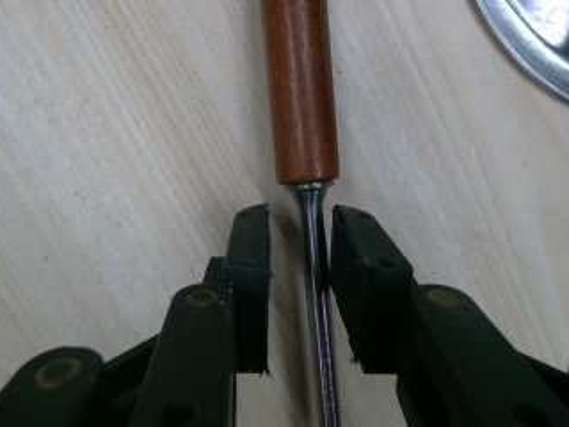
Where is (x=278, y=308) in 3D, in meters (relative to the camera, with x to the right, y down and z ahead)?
(-0.002, 0.030, 0.122)

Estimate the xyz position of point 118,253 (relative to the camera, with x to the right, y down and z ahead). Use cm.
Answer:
(-5.0, 1.2, 11.4)

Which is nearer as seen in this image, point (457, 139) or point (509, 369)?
point (509, 369)

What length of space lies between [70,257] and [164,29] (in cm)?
7.3

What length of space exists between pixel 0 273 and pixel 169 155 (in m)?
0.061

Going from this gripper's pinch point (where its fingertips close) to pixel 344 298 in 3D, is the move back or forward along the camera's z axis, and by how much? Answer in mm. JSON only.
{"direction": "back", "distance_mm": 28}

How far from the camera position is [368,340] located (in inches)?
2.99

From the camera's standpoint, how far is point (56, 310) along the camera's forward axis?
0.114 metres

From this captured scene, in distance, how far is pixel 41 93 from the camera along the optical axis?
0.108 metres

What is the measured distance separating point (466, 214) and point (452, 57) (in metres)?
0.049

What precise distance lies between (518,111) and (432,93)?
0.095 ft

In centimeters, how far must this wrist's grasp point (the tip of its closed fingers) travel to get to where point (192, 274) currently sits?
3.5

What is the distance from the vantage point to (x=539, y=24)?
0.121m

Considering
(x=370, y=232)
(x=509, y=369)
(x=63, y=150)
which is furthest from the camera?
(x=63, y=150)

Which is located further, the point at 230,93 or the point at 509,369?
the point at 230,93

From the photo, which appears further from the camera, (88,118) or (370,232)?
(88,118)

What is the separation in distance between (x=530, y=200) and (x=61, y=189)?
14.7cm

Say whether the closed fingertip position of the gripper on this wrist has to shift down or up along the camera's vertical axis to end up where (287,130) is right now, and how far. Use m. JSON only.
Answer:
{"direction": "up", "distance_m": 0.025}

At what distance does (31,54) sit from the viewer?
10.6 cm

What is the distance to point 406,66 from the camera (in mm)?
120

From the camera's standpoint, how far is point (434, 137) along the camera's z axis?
123mm

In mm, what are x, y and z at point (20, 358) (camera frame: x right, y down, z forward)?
(-80, 44, 114)

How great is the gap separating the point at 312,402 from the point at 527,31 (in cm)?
13.5

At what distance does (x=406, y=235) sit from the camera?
0.410ft

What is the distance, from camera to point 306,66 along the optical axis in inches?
3.29

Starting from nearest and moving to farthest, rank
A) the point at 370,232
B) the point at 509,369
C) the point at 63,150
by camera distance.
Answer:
the point at 509,369 < the point at 370,232 < the point at 63,150

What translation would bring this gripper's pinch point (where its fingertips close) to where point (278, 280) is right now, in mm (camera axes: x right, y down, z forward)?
(-6, 14, 9)
